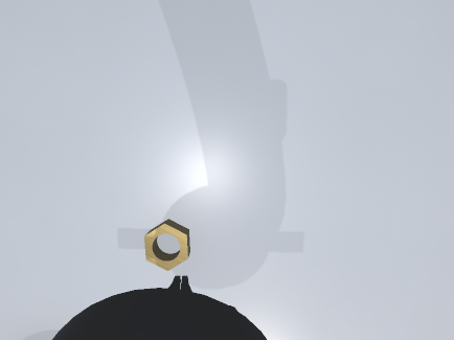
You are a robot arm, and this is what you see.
Please estimate the fingertips' distance from the nut at pixel <158, 253>.
a: 6cm
b: 4cm
b
Along the gripper's forward direction, how far do the fingertips have left to the point at <305, 330>?
a: 4cm
b: 2cm
c: 7cm
a
Determine the left-right offset of the point at <305, 330> from the fingertips.
a: left 8cm
b: right 8cm
b
